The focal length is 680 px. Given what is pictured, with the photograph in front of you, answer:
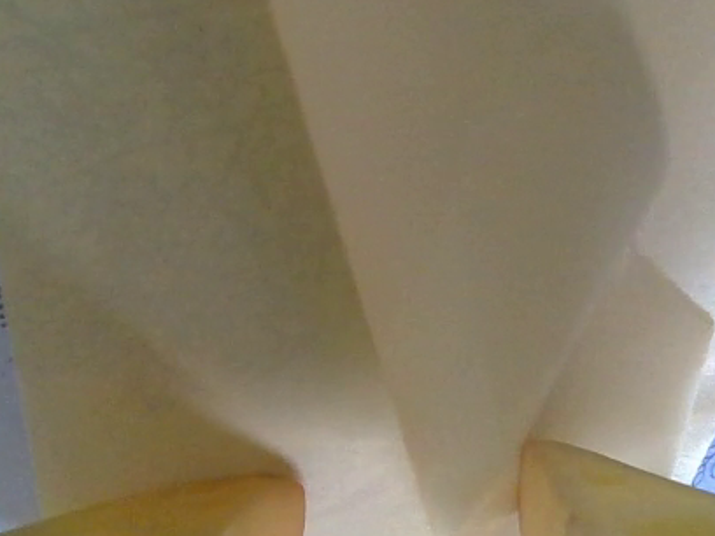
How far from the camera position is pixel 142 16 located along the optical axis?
5.7 centimetres

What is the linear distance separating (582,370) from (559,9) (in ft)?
0.167

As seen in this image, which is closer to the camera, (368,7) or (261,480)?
(368,7)

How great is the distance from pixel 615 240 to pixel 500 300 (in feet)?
0.055

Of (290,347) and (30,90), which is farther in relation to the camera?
(290,347)

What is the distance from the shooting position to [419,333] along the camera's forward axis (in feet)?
0.280

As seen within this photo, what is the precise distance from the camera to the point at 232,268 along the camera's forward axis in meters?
0.072

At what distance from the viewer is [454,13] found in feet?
0.217

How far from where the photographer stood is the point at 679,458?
0.115m

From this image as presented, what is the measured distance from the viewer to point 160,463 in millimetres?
82

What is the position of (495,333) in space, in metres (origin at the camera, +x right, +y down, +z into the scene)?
(0.018, 0.008, 0.089)

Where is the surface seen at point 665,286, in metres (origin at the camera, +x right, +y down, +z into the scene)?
(0.043, 0.003, 0.094)

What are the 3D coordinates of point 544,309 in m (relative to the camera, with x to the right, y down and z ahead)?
(0.024, 0.005, 0.089)

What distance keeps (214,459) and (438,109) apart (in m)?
0.050

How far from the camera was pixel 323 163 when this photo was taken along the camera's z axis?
6.9cm

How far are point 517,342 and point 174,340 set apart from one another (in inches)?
1.73

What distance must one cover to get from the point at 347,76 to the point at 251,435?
4.5 centimetres

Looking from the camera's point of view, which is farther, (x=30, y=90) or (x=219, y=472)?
(x=219, y=472)

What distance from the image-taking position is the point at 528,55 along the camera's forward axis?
2.77 inches

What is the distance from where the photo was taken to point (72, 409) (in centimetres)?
7.5
